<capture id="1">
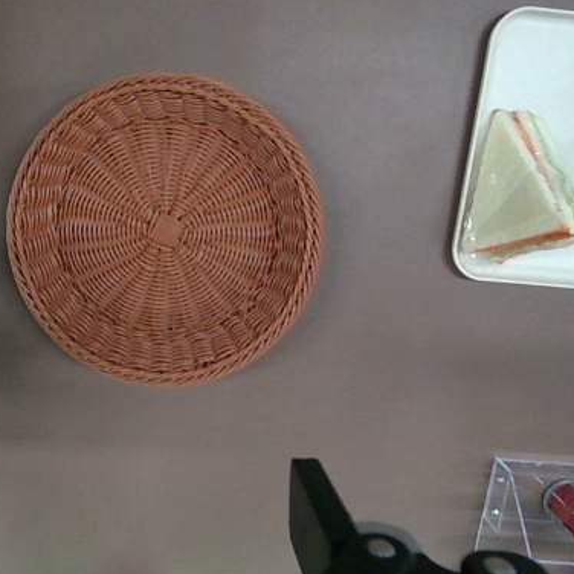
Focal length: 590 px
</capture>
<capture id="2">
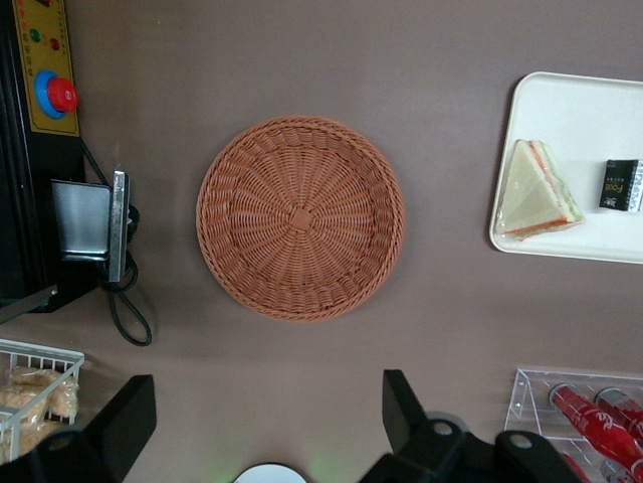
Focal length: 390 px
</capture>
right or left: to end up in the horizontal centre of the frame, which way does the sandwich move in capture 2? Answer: left
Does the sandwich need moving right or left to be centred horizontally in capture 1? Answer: left
